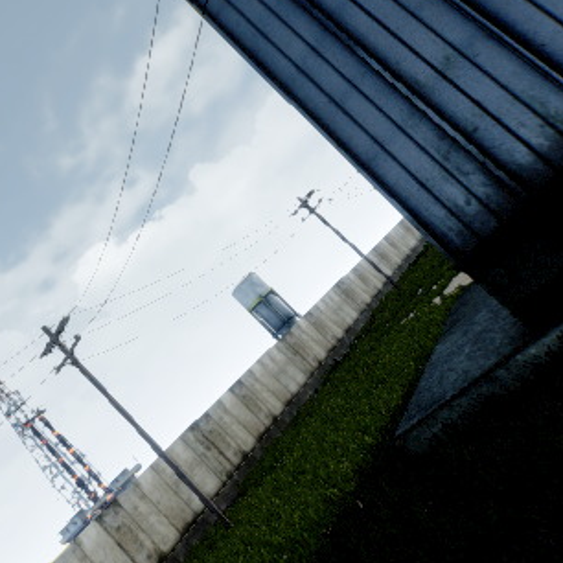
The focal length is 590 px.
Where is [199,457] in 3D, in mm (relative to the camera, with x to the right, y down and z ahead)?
(-3858, 8041, 26626)

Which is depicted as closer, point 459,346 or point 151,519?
point 459,346

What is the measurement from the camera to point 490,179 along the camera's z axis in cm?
982

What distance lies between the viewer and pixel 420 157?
10.3 meters

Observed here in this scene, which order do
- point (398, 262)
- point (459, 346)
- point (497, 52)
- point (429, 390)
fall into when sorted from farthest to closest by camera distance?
point (398, 262) > point (459, 346) > point (429, 390) > point (497, 52)

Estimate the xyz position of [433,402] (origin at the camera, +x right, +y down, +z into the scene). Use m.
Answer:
(2.63, 2.17, 11.20)

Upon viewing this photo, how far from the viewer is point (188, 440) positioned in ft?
88.2

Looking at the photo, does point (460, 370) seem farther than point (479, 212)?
Yes

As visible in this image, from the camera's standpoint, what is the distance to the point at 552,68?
9188 millimetres

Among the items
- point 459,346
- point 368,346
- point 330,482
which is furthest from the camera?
point 368,346

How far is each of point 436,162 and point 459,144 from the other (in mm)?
426

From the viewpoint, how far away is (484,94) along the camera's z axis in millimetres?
9684

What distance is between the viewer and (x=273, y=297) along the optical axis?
75.6m

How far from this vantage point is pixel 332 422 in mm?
20387

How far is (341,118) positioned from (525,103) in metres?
2.94

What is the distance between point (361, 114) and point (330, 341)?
30713mm

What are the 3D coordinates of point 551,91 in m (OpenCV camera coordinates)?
(3.76, -2.73, 9.23)

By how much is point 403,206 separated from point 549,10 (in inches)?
134

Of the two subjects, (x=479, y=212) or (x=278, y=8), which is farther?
(x=278, y=8)

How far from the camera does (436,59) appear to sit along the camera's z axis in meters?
9.97

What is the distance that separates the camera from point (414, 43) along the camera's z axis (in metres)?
10.1

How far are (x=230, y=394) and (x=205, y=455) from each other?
452 cm

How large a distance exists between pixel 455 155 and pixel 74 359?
49.7 feet
